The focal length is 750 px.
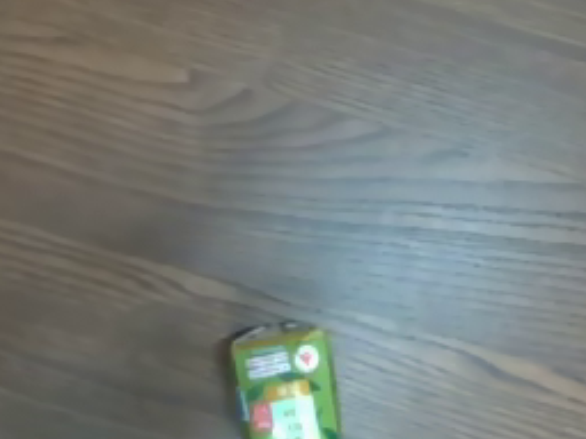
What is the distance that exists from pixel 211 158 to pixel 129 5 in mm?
114

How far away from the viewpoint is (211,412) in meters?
0.457

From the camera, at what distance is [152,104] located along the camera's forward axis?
0.471m

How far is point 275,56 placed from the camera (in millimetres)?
478

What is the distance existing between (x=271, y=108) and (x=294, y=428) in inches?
7.70

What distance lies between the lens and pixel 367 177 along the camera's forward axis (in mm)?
475

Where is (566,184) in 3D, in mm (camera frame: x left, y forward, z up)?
(-179, 481, 24)

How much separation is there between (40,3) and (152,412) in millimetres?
267

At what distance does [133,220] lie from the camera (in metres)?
0.465

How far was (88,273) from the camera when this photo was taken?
1.511 ft

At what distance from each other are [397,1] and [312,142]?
0.113m

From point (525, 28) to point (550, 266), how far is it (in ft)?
0.523

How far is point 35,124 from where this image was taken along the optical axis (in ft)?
1.531

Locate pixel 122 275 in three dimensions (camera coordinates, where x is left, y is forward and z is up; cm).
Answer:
(10.4, 46.2, -3.4)

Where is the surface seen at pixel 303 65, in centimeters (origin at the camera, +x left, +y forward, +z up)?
(-0.7, 47.9, 10.1)

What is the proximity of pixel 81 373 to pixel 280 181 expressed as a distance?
167 mm

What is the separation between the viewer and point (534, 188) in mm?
480

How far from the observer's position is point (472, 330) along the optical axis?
470 millimetres
